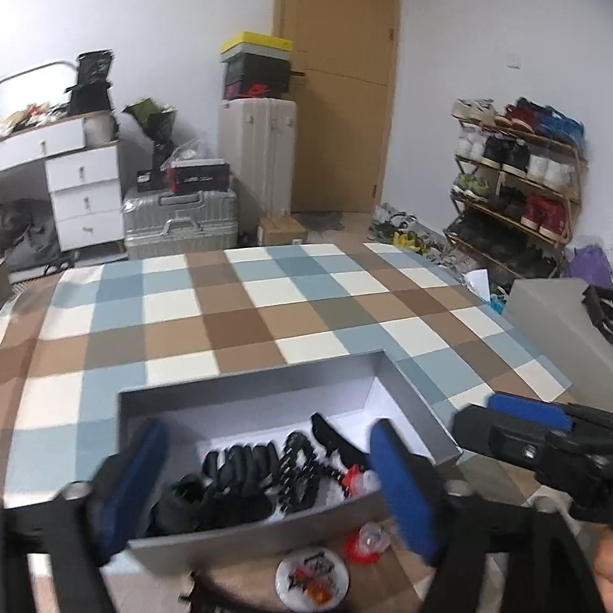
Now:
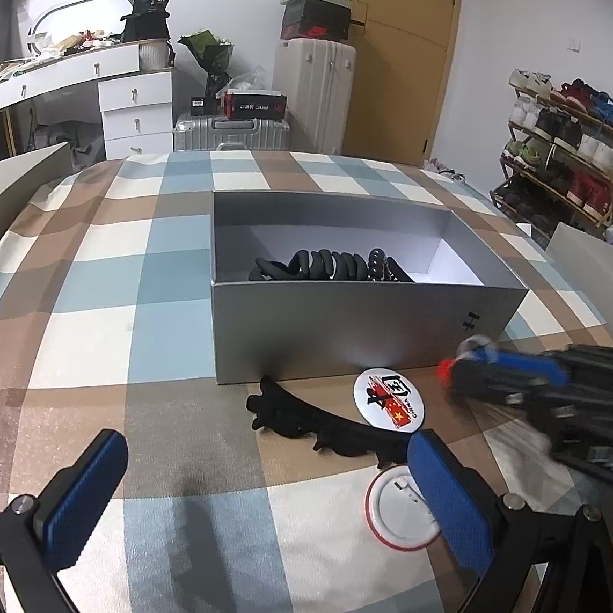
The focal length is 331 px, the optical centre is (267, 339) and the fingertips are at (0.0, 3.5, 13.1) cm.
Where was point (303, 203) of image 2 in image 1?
[222, 380]
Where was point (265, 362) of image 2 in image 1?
[193, 560]
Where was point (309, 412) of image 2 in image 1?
[234, 607]
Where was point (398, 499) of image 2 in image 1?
out of view
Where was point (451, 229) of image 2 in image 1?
[383, 369]
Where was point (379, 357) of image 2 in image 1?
[302, 541]
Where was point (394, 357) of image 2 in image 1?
[318, 537]
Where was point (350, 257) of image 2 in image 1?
[263, 452]
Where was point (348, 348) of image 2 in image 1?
[268, 545]
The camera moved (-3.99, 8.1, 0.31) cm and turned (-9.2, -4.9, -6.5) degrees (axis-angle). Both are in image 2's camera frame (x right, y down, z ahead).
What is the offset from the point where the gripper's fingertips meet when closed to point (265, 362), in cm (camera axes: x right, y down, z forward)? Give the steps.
Same point in image 1: (193, 560)
Lens distortion: too large to triangulate
Depth ~ 16.0 cm
Right of the camera = (x - centre x) * depth / focal length = (265 - 267) * 16.0 / 331 = -0.1 cm
Down from the camera = (y - centre y) * depth / focal length = (362 - 339) * 16.0 / 331 = 1.1 cm
From the fingertips = (right, down, depth) - fingertips = (-0.1, 1.1, 16.0) - (0.0, 3.5, 13.1) = (-0.1, -2.4, 2.9) cm
Between the fingers? no
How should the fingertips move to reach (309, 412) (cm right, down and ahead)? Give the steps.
Same point in image 1: (234, 607)
Lens distortion: too large to triangulate
Depth ~ 15.2 cm
Right of the camera = (x - centre x) * depth / focal length = (309 - 267) * 15.2 / 331 = 1.9 cm
Down from the camera = (y - centre y) * depth / focal length = (412 - 339) * 15.2 / 331 = 3.4 cm
From the fingertips = (right, down, depth) - fingertips = (1.9, 3.4, 15.2) - (0.0, 3.5, 13.1) = (1.9, -0.1, 2.1) cm
Between the fingers? no
